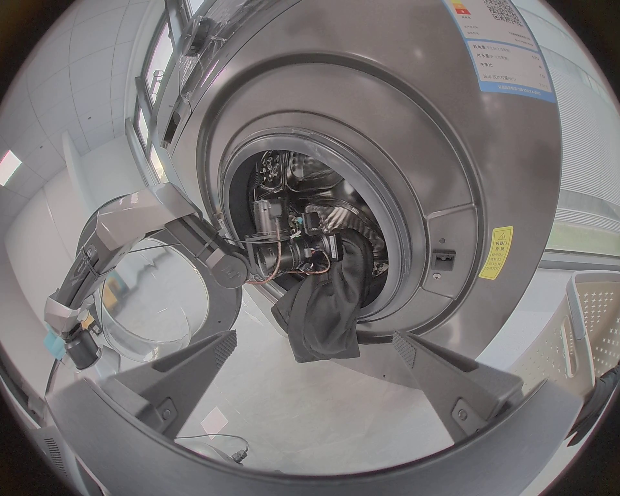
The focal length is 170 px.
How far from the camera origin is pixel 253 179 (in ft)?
0.933

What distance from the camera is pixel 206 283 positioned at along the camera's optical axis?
1.141ft

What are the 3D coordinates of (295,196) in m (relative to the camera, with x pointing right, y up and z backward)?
(-0.051, 0.179, -0.579)

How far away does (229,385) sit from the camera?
0.498 metres

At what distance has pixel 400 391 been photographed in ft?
1.141

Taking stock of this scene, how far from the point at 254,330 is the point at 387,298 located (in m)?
0.708

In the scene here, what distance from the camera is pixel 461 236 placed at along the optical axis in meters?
0.113

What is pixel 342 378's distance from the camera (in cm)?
44.1

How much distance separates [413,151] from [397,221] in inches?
2.42

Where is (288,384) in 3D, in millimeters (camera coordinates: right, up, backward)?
(-73, -466, -468)

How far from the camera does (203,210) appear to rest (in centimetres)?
34.0

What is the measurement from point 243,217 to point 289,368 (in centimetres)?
53.6

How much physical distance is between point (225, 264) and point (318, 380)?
49.4 cm

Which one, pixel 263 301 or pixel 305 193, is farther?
pixel 305 193

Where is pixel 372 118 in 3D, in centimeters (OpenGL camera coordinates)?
(4.7, 9.7, -10.3)

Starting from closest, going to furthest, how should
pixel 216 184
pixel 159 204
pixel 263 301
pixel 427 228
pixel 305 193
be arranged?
pixel 427 228, pixel 159 204, pixel 216 184, pixel 263 301, pixel 305 193

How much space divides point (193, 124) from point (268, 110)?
16.1 centimetres

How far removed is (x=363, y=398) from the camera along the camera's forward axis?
36.8cm

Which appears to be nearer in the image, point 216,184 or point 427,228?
point 427,228

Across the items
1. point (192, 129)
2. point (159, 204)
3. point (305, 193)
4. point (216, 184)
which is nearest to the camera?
point (159, 204)

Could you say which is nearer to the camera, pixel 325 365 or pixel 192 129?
pixel 192 129

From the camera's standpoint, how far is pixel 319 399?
0.402 m

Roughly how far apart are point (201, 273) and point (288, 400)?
1.559ft
